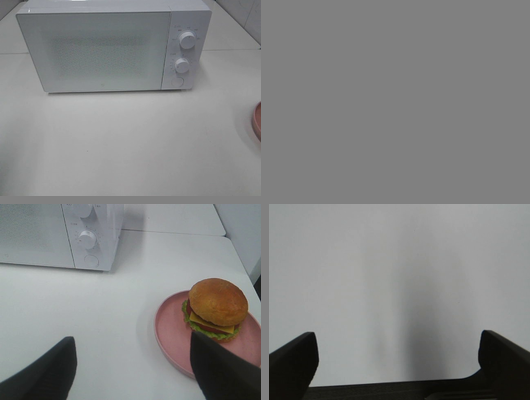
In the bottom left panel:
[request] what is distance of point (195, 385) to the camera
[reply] 35.1 cm
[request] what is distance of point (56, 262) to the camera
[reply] 52.2 cm
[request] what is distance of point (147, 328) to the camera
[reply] 42.9 cm
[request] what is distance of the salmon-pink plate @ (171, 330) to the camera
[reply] 41.7 cm
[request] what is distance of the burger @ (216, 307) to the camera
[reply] 35.5 cm
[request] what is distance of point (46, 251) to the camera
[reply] 49.8 cm
